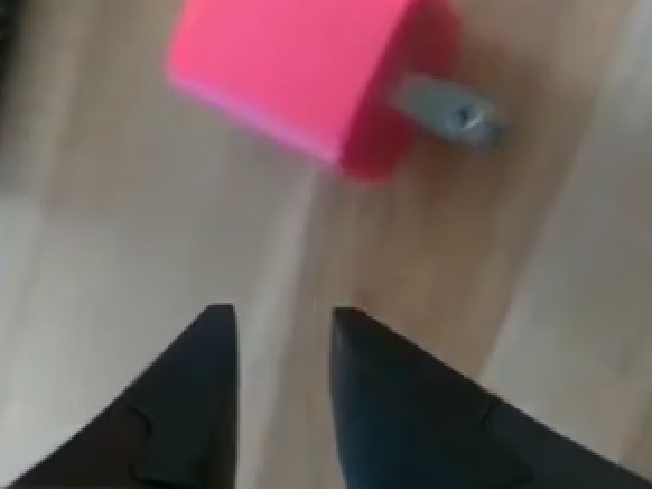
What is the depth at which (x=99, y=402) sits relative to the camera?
17.8 cm

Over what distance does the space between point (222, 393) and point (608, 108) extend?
91 millimetres

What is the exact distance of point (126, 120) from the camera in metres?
0.17

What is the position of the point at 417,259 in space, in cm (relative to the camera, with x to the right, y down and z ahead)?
(1.7, 0.3, 14.7)

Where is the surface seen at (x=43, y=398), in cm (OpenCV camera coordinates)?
(-7.5, 4.1, 18.5)

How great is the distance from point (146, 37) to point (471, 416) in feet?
0.42

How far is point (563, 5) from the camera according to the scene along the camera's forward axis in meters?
0.14

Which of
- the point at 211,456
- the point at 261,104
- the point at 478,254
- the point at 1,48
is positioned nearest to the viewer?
the point at 211,456

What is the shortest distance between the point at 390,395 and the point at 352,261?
0.245 ft

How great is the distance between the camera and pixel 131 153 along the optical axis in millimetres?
171

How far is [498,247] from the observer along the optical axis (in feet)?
0.46

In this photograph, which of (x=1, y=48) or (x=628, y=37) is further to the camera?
(x=1, y=48)

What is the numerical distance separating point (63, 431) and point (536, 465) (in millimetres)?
148

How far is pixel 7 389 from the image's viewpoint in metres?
0.19

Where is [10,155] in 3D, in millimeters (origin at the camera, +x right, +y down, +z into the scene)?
(-86, -24, 186)

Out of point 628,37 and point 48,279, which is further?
point 48,279

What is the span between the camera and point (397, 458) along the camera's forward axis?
75 mm

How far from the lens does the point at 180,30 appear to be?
0.13m

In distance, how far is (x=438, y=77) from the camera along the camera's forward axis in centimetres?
13.6

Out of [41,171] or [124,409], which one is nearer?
[124,409]

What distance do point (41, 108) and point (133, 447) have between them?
0.14 meters

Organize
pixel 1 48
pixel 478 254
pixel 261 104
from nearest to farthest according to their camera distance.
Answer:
1. pixel 261 104
2. pixel 478 254
3. pixel 1 48

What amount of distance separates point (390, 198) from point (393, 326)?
1.00 inches
